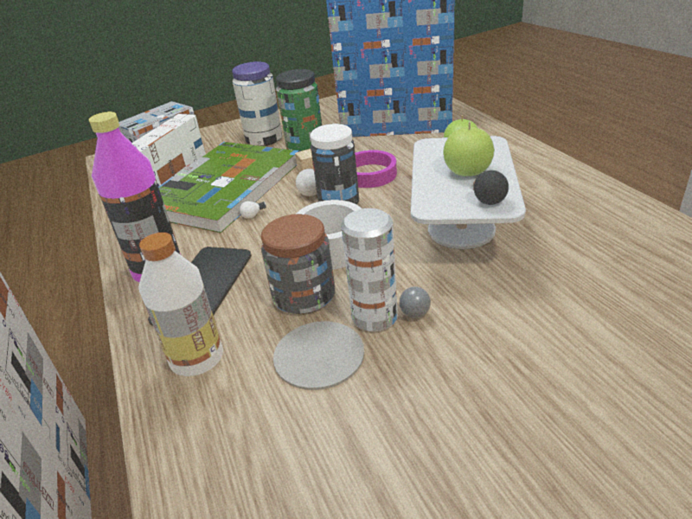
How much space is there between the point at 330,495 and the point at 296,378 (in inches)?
5.31

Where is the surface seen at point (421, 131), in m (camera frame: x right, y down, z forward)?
(0.142, -0.242, 1.043)

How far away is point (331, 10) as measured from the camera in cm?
93.3

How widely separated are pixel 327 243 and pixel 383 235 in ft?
0.340

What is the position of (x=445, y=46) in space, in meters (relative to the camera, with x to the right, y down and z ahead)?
(0.171, -0.365, 0.949)

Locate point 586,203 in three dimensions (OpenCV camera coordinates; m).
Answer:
(0.345, -0.080, 0.796)

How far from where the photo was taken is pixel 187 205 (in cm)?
85.7

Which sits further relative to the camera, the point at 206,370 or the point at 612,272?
the point at 612,272

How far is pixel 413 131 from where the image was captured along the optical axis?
1044 millimetres

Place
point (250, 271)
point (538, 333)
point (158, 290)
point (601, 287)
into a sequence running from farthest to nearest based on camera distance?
point (250, 271) > point (601, 287) > point (538, 333) > point (158, 290)

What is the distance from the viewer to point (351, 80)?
0.999 m

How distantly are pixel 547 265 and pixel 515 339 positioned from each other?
0.466 ft

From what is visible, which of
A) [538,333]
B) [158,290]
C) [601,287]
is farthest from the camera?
[601,287]

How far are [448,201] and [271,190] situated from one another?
360 mm

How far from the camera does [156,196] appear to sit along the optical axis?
69.5 centimetres

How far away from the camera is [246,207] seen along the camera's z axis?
83.4cm

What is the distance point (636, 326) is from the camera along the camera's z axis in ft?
1.939

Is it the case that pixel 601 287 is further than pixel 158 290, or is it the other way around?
pixel 601 287

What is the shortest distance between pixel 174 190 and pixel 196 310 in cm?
40.3

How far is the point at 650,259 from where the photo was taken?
681mm

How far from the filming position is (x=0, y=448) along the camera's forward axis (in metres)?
0.877

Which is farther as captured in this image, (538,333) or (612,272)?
(612,272)

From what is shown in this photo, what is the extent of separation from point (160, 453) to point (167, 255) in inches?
7.28
